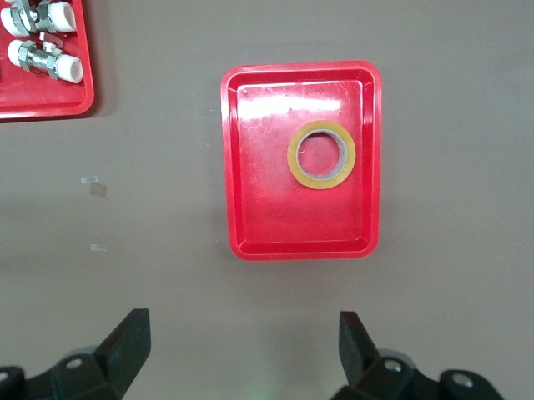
Input: Is the arm more likely to bump nearby things while moving the tape than while moving the plain red tray at (280, 220)?
Output: No.
Input: A snug case is made for the tape and another for the plain red tray at (280, 220). Which case should the gripper reach for to store the plain red tray at (280, 220), the smaller box or the bigger box?
Output: The bigger box.
